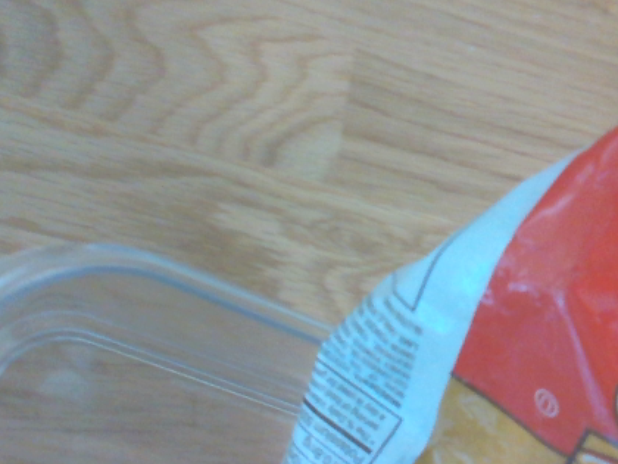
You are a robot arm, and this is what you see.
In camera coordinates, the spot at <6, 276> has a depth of three hundred nine millimetres.
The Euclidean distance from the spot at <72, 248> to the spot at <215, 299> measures fifty-six millimetres.
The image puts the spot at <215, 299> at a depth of three hundred thirty-nine millimetres.
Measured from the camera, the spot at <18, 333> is three hundred eleven millimetres away.
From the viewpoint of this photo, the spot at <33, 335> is three hundred thirteen millimetres away.
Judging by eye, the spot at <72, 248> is three hundred nineteen millimetres from the camera.
